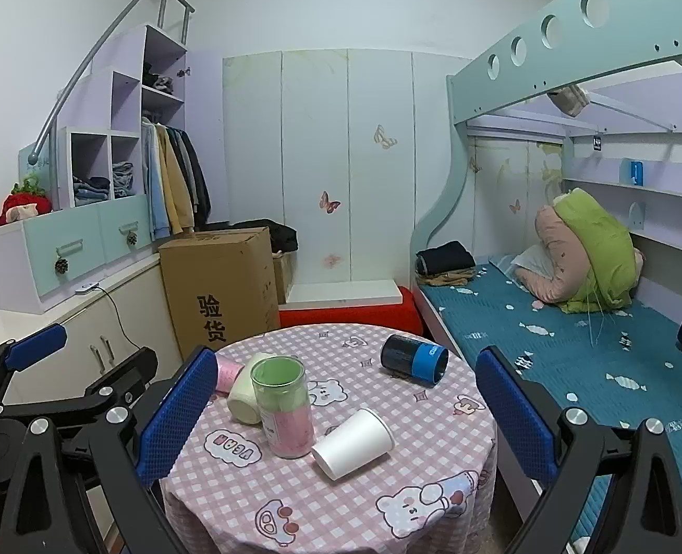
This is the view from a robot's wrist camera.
The distance from the camera to pixel (363, 311) is 1.691 meters.
The distance from the camera to pixel (244, 273) is 1.249 meters.
The distance from the camera to pixel (138, 390) is 0.125 meters.
The distance from the camera to pixel (485, 408) is 0.445 meters.
The distance from the camera to pixel (414, 294) is 1.929 meters.
The distance from the camera to pixel (363, 521) is 0.287 meters.
